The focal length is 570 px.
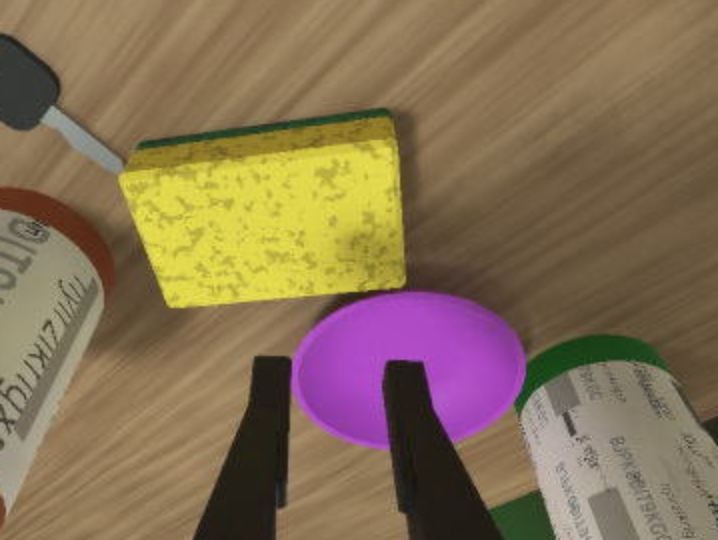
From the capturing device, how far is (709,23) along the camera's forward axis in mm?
178

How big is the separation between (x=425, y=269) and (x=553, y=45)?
8.8 centimetres

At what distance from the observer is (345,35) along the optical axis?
0.172 m

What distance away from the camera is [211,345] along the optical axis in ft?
0.814

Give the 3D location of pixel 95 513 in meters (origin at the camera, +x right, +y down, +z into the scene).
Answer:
(-0.161, 0.148, 0.330)

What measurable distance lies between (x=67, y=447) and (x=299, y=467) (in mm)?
125

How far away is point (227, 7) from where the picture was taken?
165 mm

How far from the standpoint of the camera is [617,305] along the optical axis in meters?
0.242

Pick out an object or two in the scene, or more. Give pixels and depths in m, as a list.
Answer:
- sponge (271, 209): 0.178 m
- bowl (407, 329): 0.241 m

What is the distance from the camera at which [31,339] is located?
6.34 inches

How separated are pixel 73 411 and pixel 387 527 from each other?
192 mm

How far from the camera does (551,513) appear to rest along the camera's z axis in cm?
22.5

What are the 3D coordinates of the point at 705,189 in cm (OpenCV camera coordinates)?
(11.5, -2.7, 21.1)

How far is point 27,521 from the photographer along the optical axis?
0.335 meters
